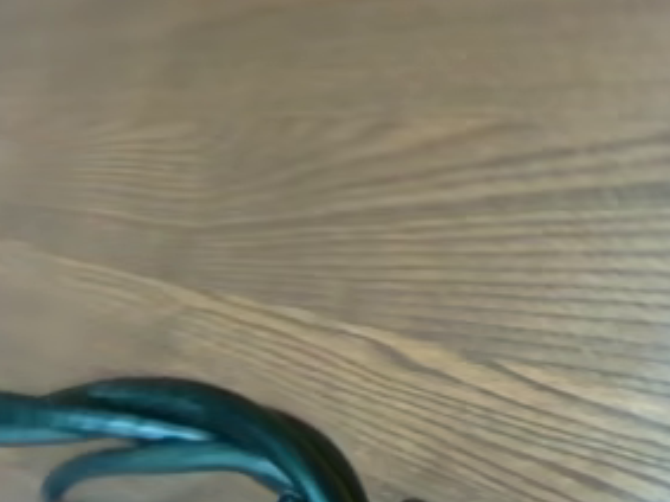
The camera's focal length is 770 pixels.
The image puts the spot at pixel x=65, y=294 at a depth of six hundred forty-six millimetres.
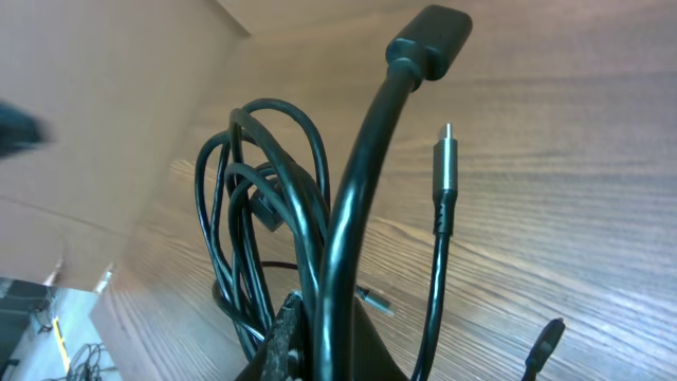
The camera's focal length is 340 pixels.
The image puts the spot at pixel x=170, y=102 at a depth of eight hundred eighty-one millimetres.
